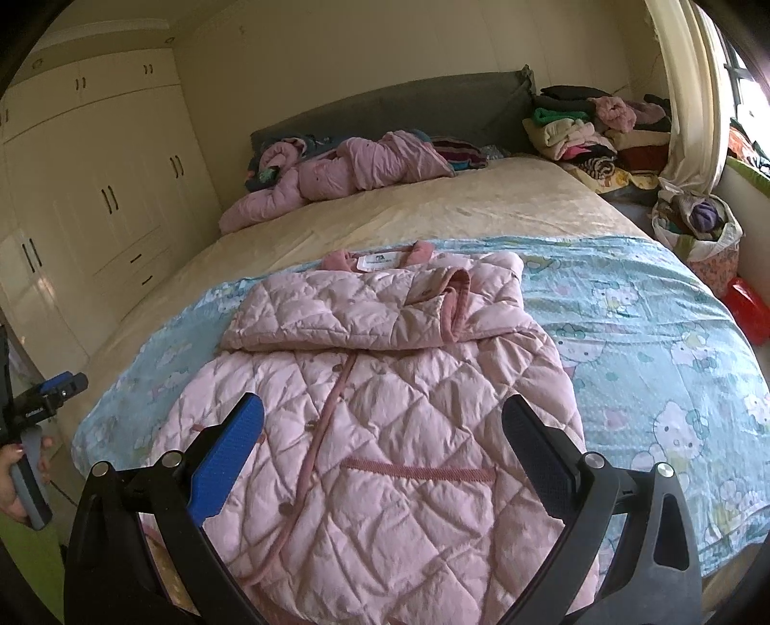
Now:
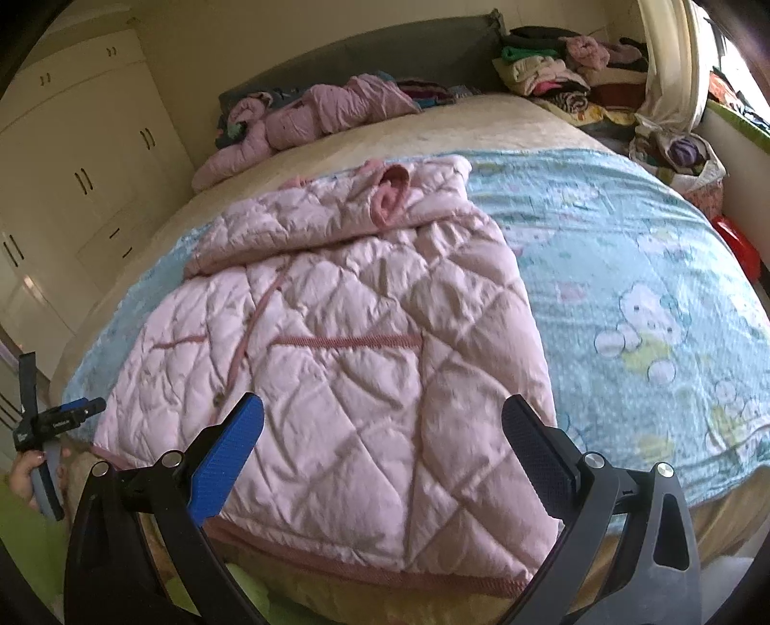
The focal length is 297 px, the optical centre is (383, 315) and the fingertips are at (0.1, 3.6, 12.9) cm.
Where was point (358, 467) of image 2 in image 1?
[446, 586]
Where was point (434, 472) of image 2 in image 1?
[505, 585]
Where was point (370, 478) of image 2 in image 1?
[455, 594]
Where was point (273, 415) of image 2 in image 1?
[358, 538]
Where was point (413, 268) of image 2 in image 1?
[484, 397]
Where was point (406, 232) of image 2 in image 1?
[469, 347]
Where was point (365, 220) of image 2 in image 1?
[435, 337]
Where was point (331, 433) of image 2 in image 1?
[418, 558]
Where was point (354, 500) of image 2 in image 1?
[443, 611]
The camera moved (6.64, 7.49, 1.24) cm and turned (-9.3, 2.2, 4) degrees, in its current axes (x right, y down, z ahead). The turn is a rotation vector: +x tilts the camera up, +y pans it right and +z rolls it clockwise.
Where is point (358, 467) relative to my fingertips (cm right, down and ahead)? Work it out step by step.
Same point in image 1: (446, 586)
Lens distortion: too large to triangulate
Depth: about 16.5 cm
Right of the camera: about -1.5 cm
Down from the camera: about 9.4 cm
From the fingertips = (right, down, depth) - fingertips = (-1.5, 9.4, 16.5) - (0.1, 3.6, 12.9) = (-1.6, 5.8, 3.6) cm
Is that point where the fingertips would close? no
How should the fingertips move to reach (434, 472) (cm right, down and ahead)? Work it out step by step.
Same point in image 1: (505, 585)
Lens distortion: too large to triangulate
Depth: about 15.3 cm
Right of the camera: about 3.0 cm
Down from the camera: about 9.1 cm
From the fingertips = (right, down, depth) - fingertips = (3.0, 9.1, 15.3) - (0.1, 3.6, 12.9) = (2.9, 5.5, 2.4) cm
Is that point where the fingertips would close? no
